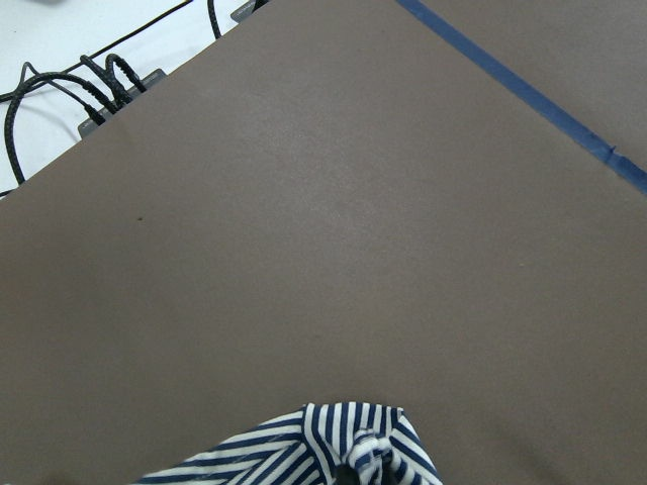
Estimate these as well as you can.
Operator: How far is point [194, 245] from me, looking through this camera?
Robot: about 263 mm
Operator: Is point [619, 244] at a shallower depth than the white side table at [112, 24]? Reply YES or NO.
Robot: YES
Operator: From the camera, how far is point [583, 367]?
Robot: about 208 mm
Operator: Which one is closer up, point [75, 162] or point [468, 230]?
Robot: point [468, 230]
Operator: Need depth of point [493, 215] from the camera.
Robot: about 241 mm
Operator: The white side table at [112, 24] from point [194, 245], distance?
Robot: about 305 mm
